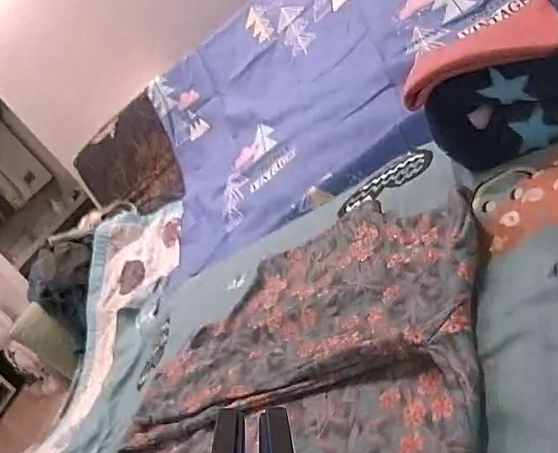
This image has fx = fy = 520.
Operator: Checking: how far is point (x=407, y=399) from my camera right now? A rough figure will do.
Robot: ~0.3m.
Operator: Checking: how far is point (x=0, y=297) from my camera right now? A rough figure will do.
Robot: ~3.1m.
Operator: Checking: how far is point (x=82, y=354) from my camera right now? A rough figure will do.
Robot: ~1.4m.
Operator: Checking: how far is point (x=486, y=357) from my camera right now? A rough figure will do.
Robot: ~0.3m.
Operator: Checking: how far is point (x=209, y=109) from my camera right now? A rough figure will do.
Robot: ~1.5m.
